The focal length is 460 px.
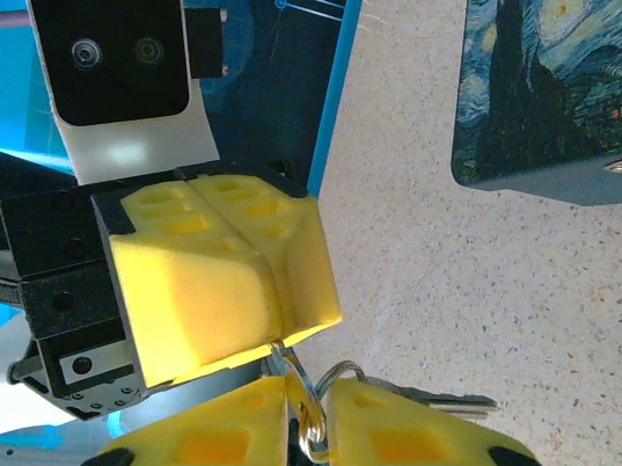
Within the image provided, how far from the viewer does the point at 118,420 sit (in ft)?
2.354

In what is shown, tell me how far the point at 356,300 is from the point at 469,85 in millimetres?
295

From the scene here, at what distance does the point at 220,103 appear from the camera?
0.681 meters

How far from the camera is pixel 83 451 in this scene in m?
0.666

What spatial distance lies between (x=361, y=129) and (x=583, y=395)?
1.239 feet

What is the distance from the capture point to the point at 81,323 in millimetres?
140

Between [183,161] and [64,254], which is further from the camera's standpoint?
[183,161]

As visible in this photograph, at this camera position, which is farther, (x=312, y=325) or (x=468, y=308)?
(x=468, y=308)

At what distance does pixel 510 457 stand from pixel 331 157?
0.569 m

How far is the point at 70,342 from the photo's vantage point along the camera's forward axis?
144mm

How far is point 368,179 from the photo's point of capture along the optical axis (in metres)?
0.491

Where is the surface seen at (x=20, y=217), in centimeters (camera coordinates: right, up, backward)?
(-8.5, 0.5, -13.0)

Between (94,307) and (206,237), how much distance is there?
7.1 centimetres

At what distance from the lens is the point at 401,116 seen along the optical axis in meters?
0.439

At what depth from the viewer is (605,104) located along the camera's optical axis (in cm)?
14.5

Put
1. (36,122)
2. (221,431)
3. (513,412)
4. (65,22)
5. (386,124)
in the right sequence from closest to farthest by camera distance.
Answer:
(221,431)
(65,22)
(513,412)
(386,124)
(36,122)

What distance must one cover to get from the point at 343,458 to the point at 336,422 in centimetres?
1.0

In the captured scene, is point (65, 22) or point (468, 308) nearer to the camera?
point (65, 22)

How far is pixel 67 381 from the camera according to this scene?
144mm

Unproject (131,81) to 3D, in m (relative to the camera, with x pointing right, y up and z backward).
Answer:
(-0.056, 0.047, -0.139)

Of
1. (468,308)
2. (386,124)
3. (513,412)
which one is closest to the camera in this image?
(513,412)

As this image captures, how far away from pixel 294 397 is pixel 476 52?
0.618 ft

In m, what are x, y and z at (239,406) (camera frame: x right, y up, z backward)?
(-0.012, -0.029, -0.077)
